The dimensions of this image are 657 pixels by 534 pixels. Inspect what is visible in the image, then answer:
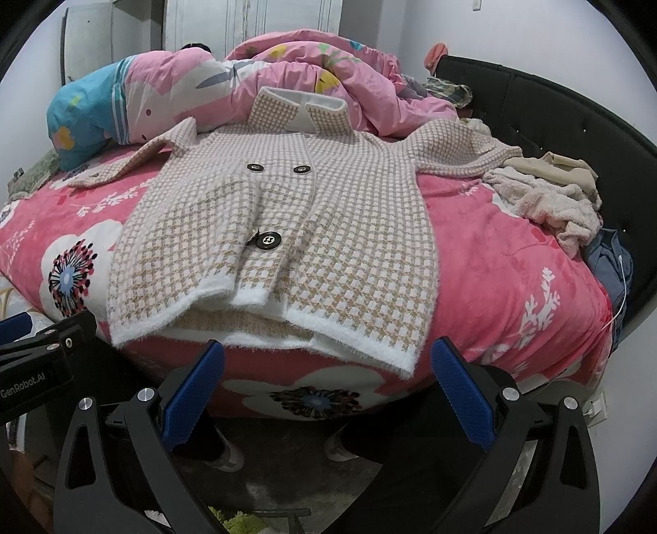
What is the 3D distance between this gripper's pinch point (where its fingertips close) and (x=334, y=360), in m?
0.13

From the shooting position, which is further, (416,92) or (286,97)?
(416,92)

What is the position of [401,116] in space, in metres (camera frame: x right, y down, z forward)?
(0.194, -0.398, 0.537)

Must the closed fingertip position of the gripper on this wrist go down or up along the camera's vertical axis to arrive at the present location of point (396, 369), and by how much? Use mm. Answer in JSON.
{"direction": "down", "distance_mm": 49}

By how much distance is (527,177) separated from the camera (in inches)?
16.36

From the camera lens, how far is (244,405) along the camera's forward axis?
383mm

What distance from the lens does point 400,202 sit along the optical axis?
352mm

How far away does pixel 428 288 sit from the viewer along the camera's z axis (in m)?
0.25

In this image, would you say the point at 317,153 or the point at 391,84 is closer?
the point at 317,153

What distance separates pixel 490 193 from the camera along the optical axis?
1.497 feet

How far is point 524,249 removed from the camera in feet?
1.07

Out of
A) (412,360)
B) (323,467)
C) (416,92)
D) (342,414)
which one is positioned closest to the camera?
(412,360)

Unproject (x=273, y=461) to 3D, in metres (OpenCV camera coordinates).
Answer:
(-0.137, 0.499, 0.525)

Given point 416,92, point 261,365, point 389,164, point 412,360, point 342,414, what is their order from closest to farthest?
point 412,360
point 261,365
point 342,414
point 389,164
point 416,92

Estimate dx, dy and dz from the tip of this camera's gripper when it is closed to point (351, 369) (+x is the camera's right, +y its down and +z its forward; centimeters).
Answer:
(2.7, 6.5, 12.3)

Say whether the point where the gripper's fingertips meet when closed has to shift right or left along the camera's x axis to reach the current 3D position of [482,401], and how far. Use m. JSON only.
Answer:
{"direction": "right", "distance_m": 0.049}

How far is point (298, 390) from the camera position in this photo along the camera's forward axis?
0.963 ft

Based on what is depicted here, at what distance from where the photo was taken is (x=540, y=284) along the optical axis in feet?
0.88

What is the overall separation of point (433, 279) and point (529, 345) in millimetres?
192

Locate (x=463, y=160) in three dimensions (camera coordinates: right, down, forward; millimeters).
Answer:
(343, -277, 516)

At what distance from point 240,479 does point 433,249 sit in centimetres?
69.7

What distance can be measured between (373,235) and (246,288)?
0.533 ft

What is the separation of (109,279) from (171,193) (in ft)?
0.53

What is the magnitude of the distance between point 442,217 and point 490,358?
0.22 metres

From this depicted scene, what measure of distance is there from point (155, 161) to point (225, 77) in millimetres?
272

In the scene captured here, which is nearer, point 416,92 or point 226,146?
point 226,146

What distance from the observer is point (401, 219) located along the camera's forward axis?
322 millimetres
